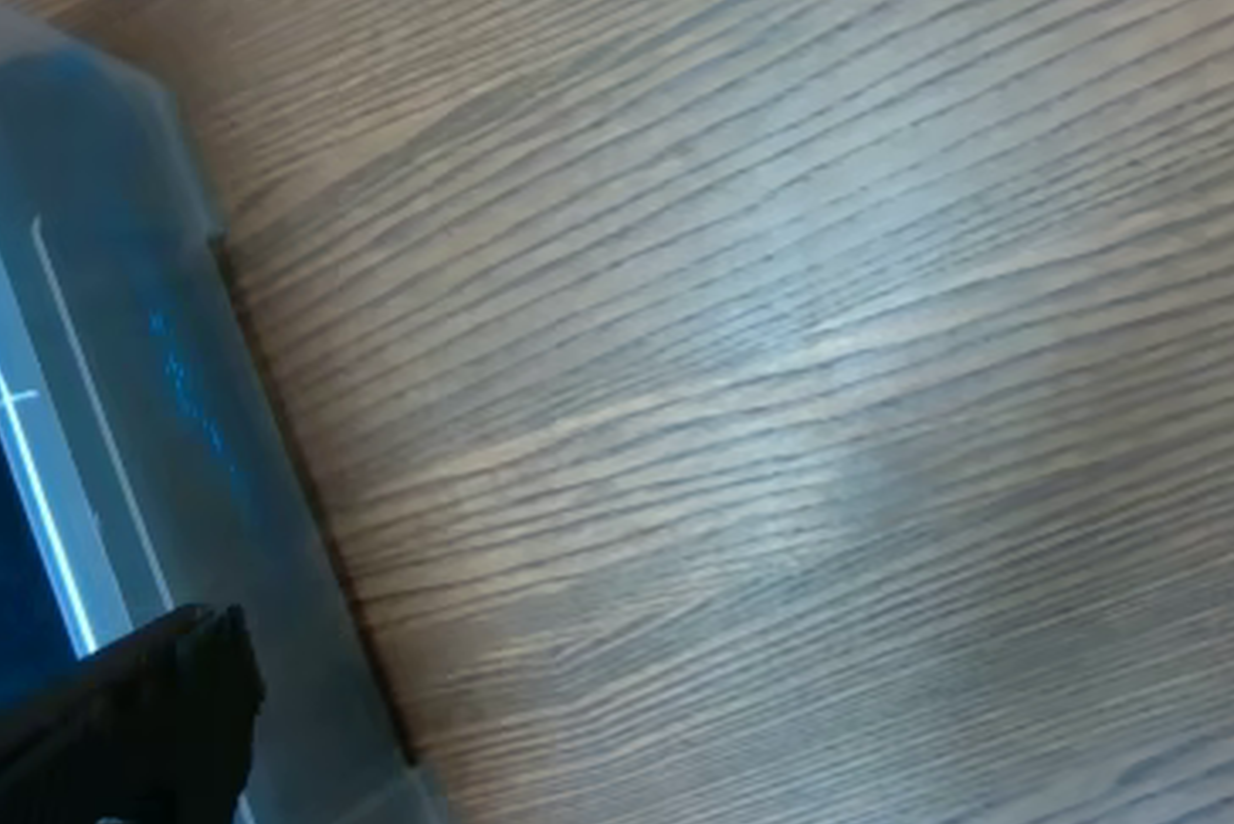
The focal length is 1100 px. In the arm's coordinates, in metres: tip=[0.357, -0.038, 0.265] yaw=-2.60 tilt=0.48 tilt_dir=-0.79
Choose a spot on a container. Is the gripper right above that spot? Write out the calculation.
Container: pixel (69, 215)
Where the gripper would land: (873, 400)
Error right in the image ≈ -0.231 m
Error up in the image ≈ 0.058 m
Image right, in the arm's axes = (cos(yaw), sin(yaw)) = (cos(-2.60), sin(-2.60)) = (-0.857, -0.516)
Image up, in the arm's axes = (-sin(yaw), cos(yaw)) = (0.516, -0.857)
Move = error right * image right + error up * image up = -0.231 * (-0.857, -0.516) + 0.058 * (0.516, -0.857) = (0.228, 0.069) m
Target = tip + move = (0.357, -0.038) + (0.228, 0.069) = (0.585, 0.031) m
Distance to move = sqrt(0.228^2 + 0.069^2) = 0.238 m
Lined up (within 0.02 m)? 0.238 >= 0.02, so no
